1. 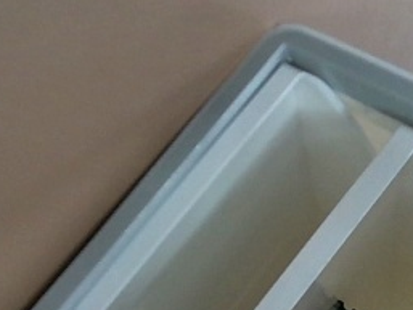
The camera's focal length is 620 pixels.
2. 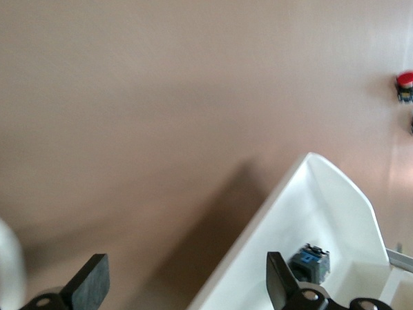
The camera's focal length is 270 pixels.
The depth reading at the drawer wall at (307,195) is 0.33 m.
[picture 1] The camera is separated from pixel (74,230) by 0.27 m.
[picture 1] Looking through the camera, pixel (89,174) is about 0.26 m away.
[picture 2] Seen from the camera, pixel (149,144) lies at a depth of 0.27 m.
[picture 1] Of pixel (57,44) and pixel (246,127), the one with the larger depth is pixel (246,127).
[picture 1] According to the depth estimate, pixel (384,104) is 0.28 m from the camera.
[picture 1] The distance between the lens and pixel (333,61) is 0.29 m.
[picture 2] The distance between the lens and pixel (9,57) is 0.19 m.
